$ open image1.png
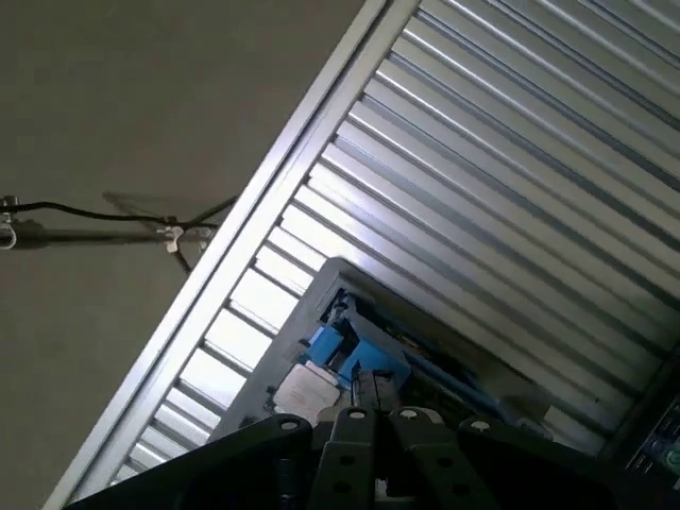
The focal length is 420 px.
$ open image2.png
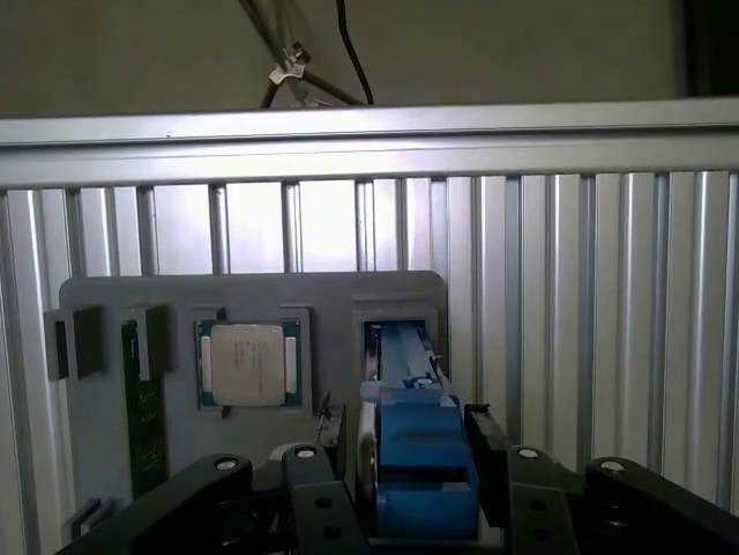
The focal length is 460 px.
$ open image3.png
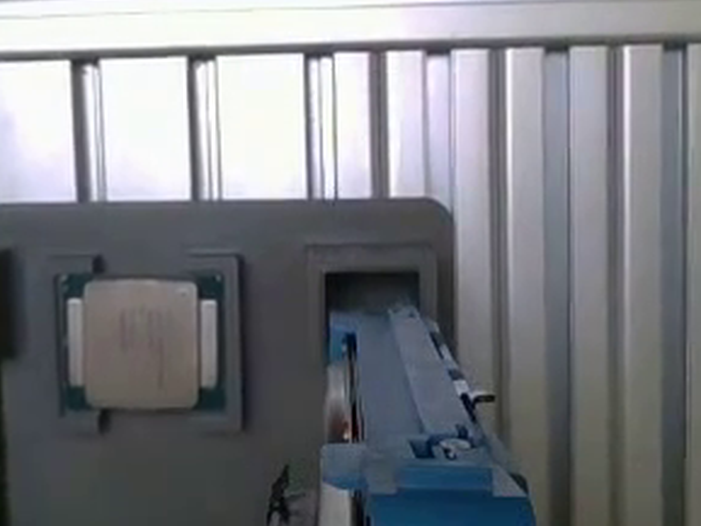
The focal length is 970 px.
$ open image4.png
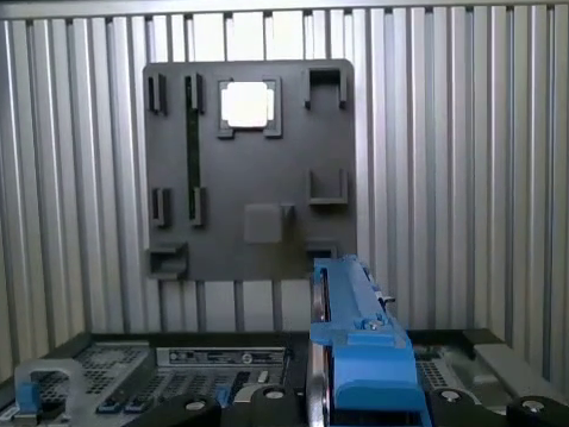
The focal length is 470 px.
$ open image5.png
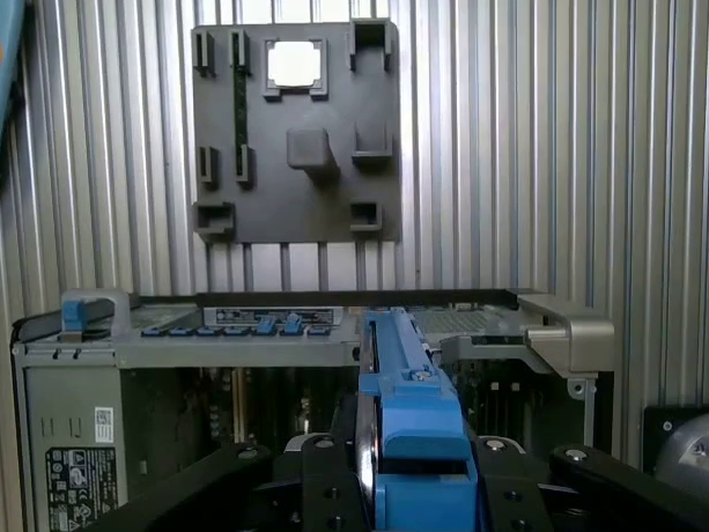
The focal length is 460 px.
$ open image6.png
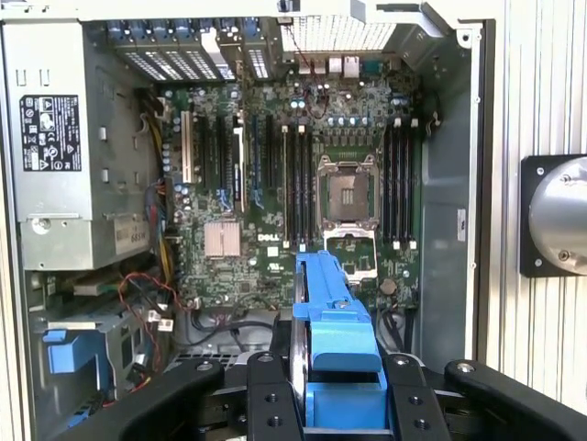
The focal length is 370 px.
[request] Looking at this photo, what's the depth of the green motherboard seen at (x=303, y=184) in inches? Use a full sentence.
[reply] The green motherboard seen at (x=303, y=184) appears at a camera distance of 17.8 inches.
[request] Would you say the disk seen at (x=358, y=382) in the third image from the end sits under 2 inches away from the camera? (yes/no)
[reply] No
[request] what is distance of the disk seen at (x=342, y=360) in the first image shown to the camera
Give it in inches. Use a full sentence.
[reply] The distance between the lens and the disk seen at (x=342, y=360) in the first image shown is 7.4 inches.
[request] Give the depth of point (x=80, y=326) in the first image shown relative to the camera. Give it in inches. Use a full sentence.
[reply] By my estimate, point (x=80, y=326) in the first image shown is 44.4 inches from the camera.
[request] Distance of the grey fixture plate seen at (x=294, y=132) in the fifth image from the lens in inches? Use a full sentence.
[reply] The distance between the camera and the grey fixture plate seen at (x=294, y=132) in the fifth image comes out to 12.9 inches.
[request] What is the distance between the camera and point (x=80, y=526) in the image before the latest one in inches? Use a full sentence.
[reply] The estimated depth of point (x=80, y=526) in the image before the latest one from the camera is 12.7 inches.
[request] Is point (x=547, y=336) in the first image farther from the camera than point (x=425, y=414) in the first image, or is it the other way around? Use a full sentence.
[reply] Of point (x=547, y=336) in the first image and point (x=425, y=414) in the first image, the one farther from the camera is point (x=547, y=336) in the first image.
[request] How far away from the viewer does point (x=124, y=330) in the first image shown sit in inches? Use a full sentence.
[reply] Point (x=124, y=330) in the first image shown has a depth from the camera of 44.2 inches.
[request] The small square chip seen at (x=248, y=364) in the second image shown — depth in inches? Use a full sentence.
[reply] The camera sees the small square chip seen at (x=248, y=364) in the second image shown at a depth of 9.0 inches.
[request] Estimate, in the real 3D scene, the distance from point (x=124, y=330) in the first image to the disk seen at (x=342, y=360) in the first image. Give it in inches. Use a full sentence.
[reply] Measured in 3D, the distance from point (x=124, y=330) in the first image to the disk seen at (x=342, y=360) in the first image is 43.6 inches.
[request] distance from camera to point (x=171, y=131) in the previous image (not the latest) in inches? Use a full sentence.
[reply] From where the picture was taken, point (x=171, y=131) in the previous image (not the latest) is about 18.4 inches away.
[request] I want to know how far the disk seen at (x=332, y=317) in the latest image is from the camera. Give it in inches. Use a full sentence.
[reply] Along the camera's viewing axis, the disk seen at (x=332, y=317) in the latest image is 4.5 inches out.
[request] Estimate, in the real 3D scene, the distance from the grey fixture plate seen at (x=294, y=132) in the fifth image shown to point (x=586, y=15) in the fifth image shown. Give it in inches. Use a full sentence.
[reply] The grey fixture plate seen at (x=294, y=132) in the fifth image shown and point (x=586, y=15) in the fifth image shown are 13.6 inches apart.
